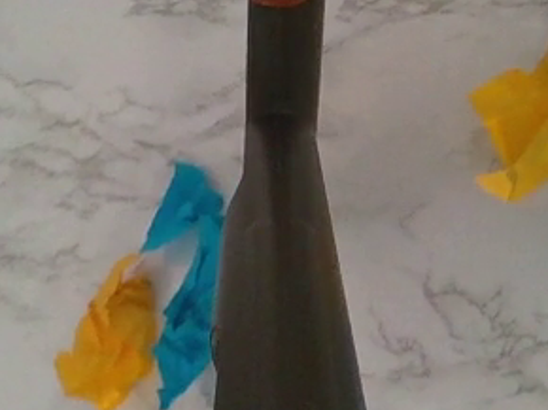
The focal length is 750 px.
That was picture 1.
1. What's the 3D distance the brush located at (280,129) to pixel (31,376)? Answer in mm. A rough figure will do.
239 mm
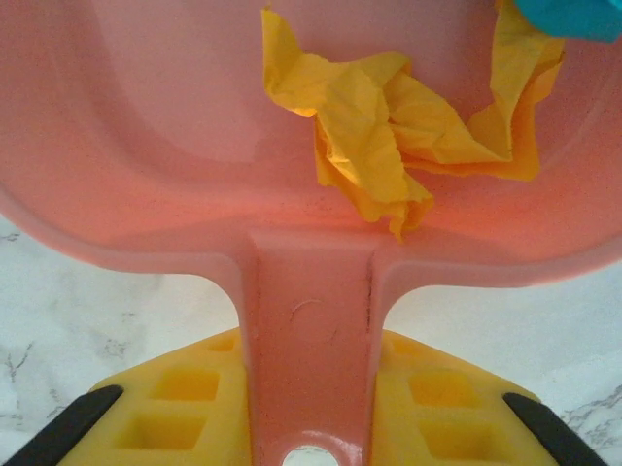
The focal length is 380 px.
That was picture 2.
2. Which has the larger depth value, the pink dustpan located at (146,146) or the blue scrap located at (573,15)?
The pink dustpan
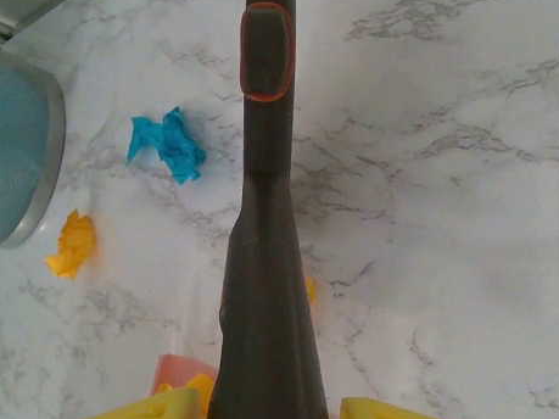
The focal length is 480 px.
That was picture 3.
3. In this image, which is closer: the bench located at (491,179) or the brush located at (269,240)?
The brush
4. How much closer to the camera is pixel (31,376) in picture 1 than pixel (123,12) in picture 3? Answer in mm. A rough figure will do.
120 mm
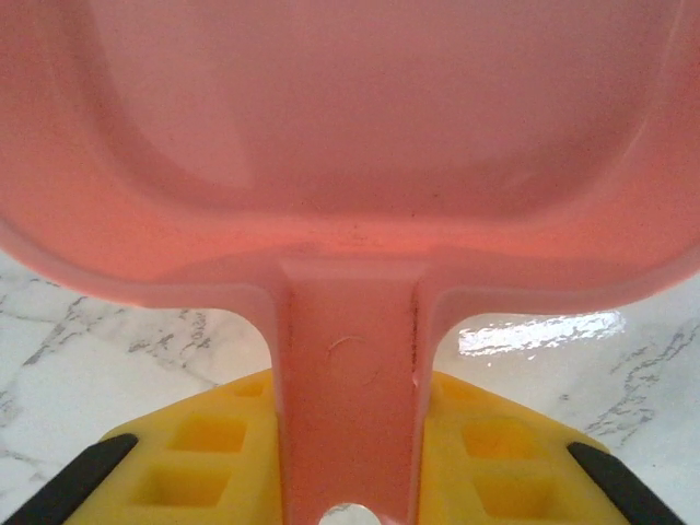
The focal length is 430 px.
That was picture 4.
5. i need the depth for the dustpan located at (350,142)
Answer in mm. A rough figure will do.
91 mm
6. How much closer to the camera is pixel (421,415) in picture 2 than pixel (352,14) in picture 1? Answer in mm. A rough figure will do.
281 mm
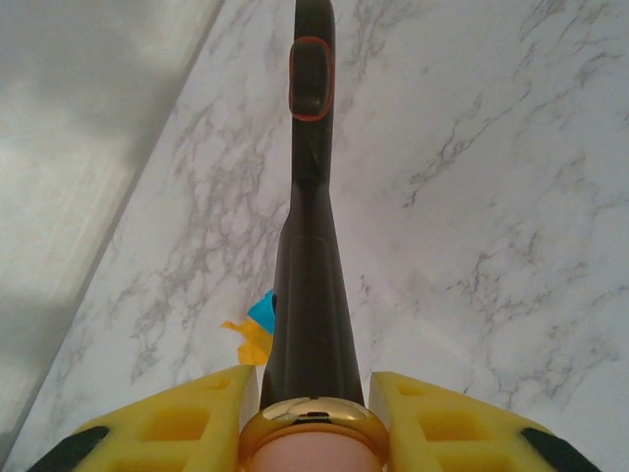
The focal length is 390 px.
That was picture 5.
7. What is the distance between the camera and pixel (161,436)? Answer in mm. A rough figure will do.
68 mm
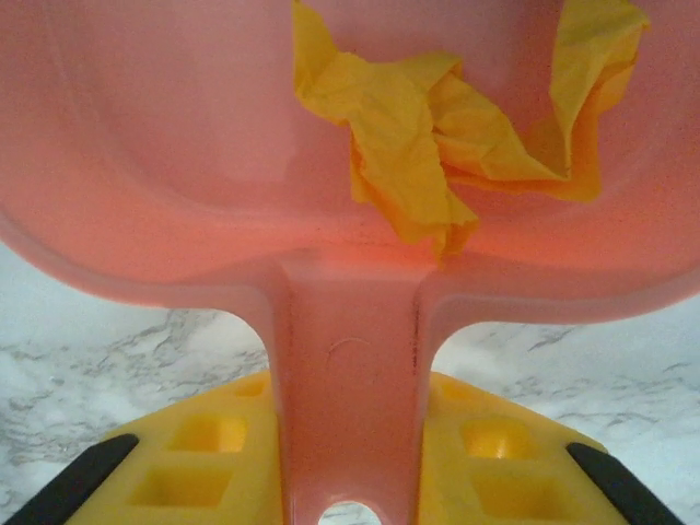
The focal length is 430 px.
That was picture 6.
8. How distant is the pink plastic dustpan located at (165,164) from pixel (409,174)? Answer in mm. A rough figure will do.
55 mm
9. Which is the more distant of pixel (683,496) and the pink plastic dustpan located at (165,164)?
Pixel (683,496)
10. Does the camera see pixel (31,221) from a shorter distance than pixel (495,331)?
Yes
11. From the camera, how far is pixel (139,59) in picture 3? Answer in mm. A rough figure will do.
432 mm
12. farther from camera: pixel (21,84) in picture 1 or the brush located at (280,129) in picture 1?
Pixel (21,84) in picture 1
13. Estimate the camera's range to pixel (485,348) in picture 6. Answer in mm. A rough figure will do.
126 mm
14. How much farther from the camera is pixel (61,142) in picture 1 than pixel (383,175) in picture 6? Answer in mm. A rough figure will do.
307 mm
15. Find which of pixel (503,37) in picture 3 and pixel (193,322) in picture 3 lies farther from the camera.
Pixel (193,322) in picture 3
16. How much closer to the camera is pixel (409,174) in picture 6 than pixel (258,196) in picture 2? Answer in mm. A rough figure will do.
22 mm
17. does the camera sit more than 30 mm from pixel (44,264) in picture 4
Yes
